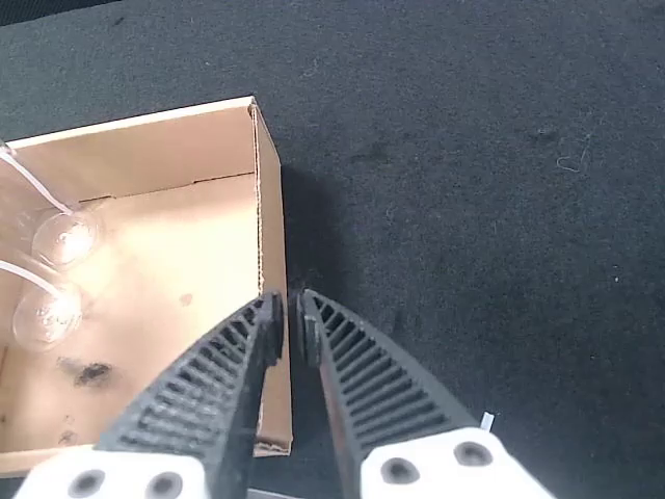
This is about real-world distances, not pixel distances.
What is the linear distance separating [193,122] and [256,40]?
0.130 m

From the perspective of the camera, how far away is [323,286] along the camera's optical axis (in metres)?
0.226

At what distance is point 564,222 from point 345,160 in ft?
0.369

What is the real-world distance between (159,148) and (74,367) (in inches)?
4.38

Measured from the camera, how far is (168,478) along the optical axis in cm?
7.5

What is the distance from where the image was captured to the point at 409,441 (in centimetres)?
8.2

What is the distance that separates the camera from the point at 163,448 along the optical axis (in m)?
0.082

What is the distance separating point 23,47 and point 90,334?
0.874ft

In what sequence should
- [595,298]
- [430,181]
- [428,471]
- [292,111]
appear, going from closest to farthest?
[428,471] → [595,298] → [430,181] → [292,111]

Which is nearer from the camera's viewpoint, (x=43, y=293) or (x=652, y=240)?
(x=652, y=240)

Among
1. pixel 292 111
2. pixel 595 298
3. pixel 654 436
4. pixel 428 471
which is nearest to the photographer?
pixel 428 471

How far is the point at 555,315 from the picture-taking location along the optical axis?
19.9 centimetres

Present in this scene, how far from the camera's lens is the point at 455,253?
221 mm

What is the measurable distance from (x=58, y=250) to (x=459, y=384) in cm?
20.9

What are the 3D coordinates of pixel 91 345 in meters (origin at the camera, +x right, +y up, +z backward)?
(-0.113, -0.049, -0.229)

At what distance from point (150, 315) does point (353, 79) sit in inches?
6.91

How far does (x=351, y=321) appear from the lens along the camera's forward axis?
118mm

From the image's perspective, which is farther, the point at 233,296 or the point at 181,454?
the point at 233,296

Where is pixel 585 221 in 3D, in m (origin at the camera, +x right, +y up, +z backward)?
(0.118, 0.010, -0.215)

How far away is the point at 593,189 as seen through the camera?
0.726ft

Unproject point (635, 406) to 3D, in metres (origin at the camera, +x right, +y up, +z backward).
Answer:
(0.117, -0.062, -0.179)

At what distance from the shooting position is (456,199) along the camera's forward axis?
233mm

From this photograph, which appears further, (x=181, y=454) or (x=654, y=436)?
(x=654, y=436)
